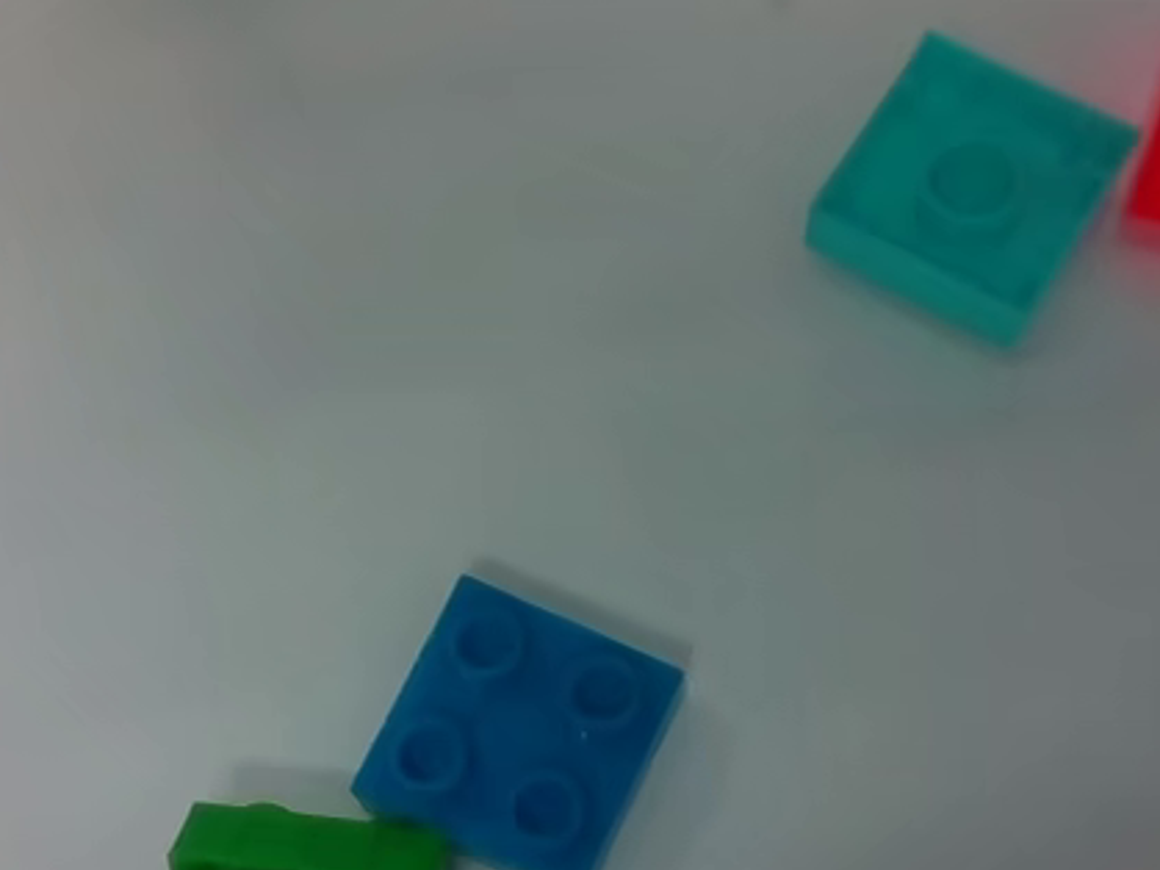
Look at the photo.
- measured depth of the blue block at <527, 721> (m): 0.200
- the blue block at <527, 721>_width (m): 0.030
